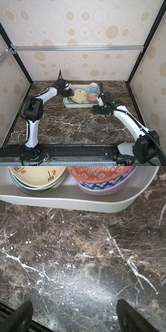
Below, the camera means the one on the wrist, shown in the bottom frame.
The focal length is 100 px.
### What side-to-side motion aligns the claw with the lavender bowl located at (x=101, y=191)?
Right by 4.4 centimeters

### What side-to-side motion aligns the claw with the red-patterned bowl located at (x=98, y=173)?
Right by 4.6 centimeters

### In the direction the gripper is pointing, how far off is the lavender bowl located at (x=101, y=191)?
11.2 centimeters

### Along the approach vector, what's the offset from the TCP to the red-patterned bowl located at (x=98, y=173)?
15.4 centimeters

